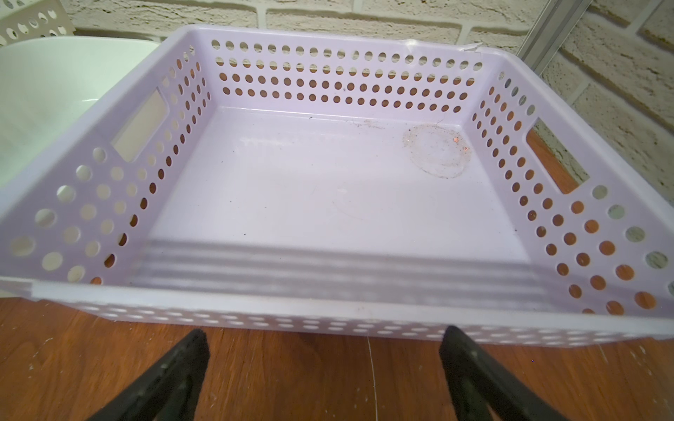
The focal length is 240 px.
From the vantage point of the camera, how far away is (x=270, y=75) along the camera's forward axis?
0.853 ft

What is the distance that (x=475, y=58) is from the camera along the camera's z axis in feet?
0.813

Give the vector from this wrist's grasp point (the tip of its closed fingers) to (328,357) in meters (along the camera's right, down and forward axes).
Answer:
(0.001, 0.036, 0.051)

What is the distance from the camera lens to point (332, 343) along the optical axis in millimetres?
150

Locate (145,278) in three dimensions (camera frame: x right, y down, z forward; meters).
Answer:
(-0.125, 0.046, 0.165)

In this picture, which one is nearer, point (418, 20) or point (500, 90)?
point (500, 90)

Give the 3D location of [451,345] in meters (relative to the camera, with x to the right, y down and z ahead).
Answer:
(0.047, 0.048, 0.088)

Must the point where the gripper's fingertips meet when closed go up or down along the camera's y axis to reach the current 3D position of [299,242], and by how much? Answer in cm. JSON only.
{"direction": "up", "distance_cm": 2.4}

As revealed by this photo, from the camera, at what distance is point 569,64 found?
12.16 inches

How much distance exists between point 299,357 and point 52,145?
17.3cm

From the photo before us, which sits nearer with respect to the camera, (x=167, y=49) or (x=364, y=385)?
(x=364, y=385)

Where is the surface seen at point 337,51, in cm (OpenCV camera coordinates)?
(1.3, -14.7, 24.0)

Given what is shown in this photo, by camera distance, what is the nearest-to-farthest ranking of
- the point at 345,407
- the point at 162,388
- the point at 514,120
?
1. the point at 162,388
2. the point at 345,407
3. the point at 514,120

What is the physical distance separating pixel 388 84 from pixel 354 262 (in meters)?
0.189

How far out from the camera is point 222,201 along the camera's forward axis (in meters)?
0.206

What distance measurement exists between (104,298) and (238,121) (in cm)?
22.3

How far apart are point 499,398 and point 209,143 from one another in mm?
271

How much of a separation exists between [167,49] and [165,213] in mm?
128

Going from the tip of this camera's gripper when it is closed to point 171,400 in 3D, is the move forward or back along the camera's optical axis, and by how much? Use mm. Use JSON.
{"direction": "back", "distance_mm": 19}

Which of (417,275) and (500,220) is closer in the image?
(417,275)

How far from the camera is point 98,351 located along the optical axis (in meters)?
0.141

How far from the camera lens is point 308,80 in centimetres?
25.9

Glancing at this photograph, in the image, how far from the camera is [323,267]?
17.8 cm

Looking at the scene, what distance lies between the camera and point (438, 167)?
0.248 metres

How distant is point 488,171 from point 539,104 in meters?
0.067

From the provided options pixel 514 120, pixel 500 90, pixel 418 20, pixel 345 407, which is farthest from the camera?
pixel 418 20

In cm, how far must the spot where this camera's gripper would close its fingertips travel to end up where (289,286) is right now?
7.8
